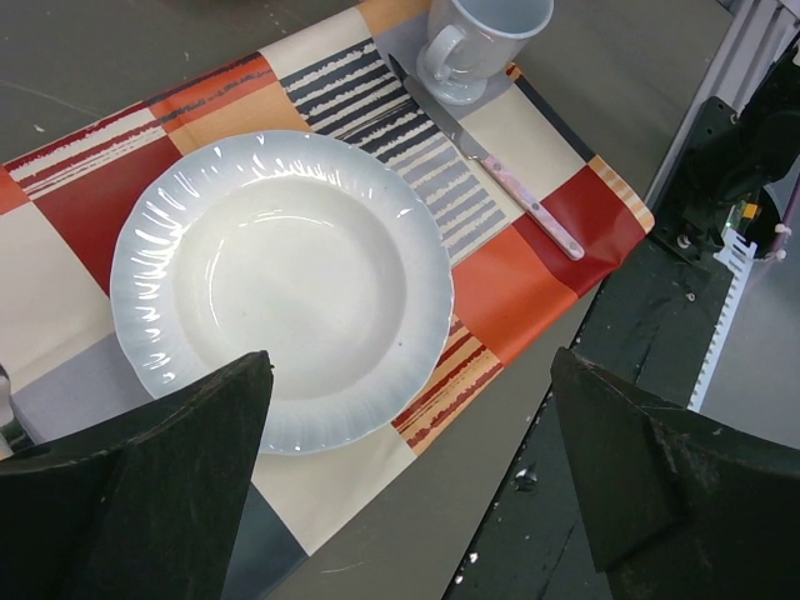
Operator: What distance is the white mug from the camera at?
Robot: About 339 millimeters.
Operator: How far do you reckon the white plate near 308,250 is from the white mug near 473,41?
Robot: Estimated: 186 millimeters.
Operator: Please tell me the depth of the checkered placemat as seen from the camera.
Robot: 308 millimeters, roughly.
